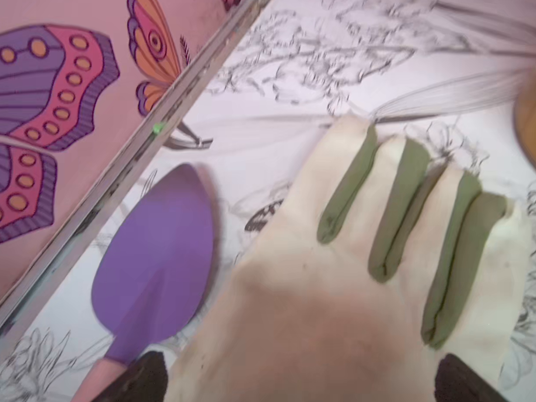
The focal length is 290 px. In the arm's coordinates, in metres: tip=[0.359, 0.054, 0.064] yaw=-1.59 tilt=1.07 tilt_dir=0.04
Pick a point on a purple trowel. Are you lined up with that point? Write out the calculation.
Purple trowel: pixel (159, 254)
Going straight down, the gripper lands at: (312, 382)
Gap right in the picture ≈ -0.089 m
Gap up in the picture ≈ 0.062 m
Picture right, in the arm's axes = (cos(yaw), sin(yaw)) = (cos(-1.59), sin(-1.59)) = (-0.019, -1.000)
Picture up, in the arm's axes = (-sin(yaw), cos(yaw)) = (1.000, -0.019)
Move = gap right · picture right + gap up · picture up = -0.089 · (-0.019, -1.000) + 0.062 · (1.000, -0.019) = (0.064, 0.088) m
Goal = tip + move = (0.359, 0.054) + (0.064, 0.088) = (0.423, 0.142) m
Length of the move = √(0.064² + 0.088²) = 0.109 m
Lined up (within 0.02 m)? 0.109 ≥ 0.02, so no
